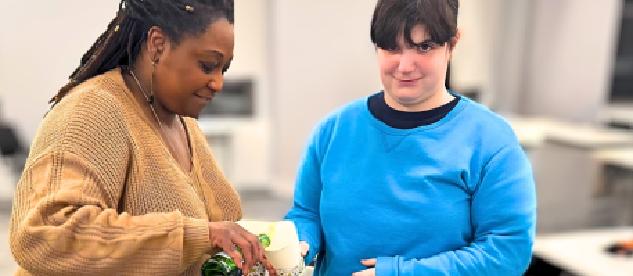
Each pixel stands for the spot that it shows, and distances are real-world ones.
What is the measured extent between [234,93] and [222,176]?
419cm

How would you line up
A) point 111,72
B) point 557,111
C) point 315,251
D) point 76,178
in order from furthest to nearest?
point 557,111
point 315,251
point 111,72
point 76,178

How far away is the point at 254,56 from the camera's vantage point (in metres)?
5.14

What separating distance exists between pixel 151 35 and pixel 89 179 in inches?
10.6

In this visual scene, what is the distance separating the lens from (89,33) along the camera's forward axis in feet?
14.5

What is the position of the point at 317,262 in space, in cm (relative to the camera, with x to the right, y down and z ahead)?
(0, 28, 119)

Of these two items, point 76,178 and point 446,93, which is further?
point 446,93

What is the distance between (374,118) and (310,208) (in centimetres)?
26

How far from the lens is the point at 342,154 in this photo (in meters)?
1.09

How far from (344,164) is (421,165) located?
0.16m

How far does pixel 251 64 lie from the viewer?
516cm

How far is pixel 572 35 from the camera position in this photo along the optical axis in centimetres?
554

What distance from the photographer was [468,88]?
227 inches

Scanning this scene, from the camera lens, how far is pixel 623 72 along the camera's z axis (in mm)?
6308

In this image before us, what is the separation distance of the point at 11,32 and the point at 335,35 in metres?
2.91

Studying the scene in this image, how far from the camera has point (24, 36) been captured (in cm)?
430

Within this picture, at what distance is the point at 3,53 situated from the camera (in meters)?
4.30

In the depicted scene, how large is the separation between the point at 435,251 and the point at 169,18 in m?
0.68

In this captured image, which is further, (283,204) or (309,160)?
(283,204)

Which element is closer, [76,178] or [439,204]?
[76,178]

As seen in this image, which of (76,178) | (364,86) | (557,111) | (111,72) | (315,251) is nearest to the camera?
(76,178)

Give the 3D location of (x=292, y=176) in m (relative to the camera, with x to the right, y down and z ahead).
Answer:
(-0.25, 0.39, 5.28)

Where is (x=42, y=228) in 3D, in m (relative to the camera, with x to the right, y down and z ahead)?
(-0.41, 0.14, 0.75)
